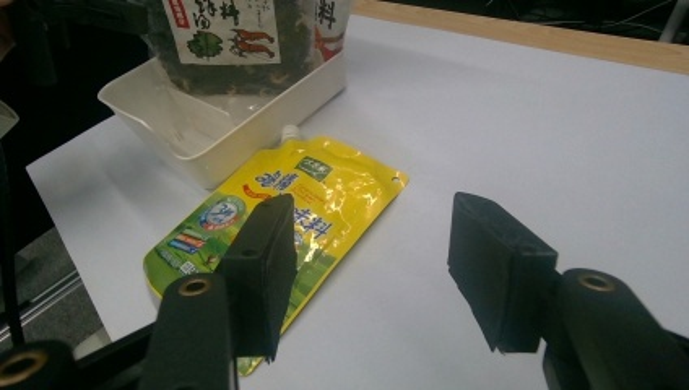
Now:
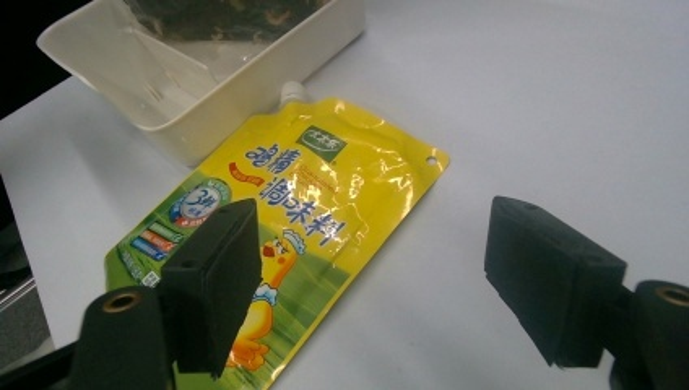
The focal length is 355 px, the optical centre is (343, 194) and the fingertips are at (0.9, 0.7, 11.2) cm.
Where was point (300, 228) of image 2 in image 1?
[299, 227]
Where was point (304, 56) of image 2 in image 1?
[299, 105]
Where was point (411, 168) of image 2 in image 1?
[381, 185]
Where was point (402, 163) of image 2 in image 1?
[373, 181]
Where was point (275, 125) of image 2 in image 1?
[277, 157]
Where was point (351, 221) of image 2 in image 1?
[337, 222]
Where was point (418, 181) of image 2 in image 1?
[385, 194]
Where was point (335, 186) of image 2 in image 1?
[325, 198]
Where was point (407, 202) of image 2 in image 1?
[377, 208]
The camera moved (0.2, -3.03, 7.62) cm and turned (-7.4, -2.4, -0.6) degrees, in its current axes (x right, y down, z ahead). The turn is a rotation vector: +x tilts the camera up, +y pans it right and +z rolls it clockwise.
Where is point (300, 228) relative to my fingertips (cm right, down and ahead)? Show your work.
Same point in image 1: (299, 227)
Lens distortion: small
With the camera's turn undone = (299, 227) rotated by (7.4, 2.4, 0.6) degrees = (314, 181)
Shift in y = 181 − 228 = -47 px
Pixels from centre = 181 − 194 = -13 px
Depth = (focal length × move down − pixels from centre × move ahead) ÷ shift = (355 × (-3.03) − (-13) × 7.62) ÷ (-47) = (-1075.65 − (-99.06)) ÷ (-47) = -976.59 ÷ (-47) = 20.8 cm
Right of the camera = (x − centre x) × depth ÷ focal length = (300 − 343) × 20.8 ÷ 355 = -2.5 cm
Down from the camera = (y − centre y) × depth ÷ focal length = (228 − 194) × 20.8 ÷ 355 = 2.0 cm
From the fingertips = (right, down, depth) − fingertips = (-2.5, 2.0, 20.8) − (0.9, 0.7, 11.2) = (-3.4, 1.3, 9.6) cm
Between the fingers? no
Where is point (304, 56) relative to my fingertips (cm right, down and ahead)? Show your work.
Same point in image 1: (299, 105)
Lens distortion: small, but the shift is too small to rely on once the turn is undone
Estimated depth ≈ 28.4 cm
Right of the camera ≈ -3.2 cm
Down from the camera ≈ -11.2 cm
From the fingertips = (right, down, depth) − fingertips = (-3.2, -11.2, 28.4) − (0.9, 0.7, 11.2) = (-4.1, -11.9, 17.2) cm
Between the fingers? no
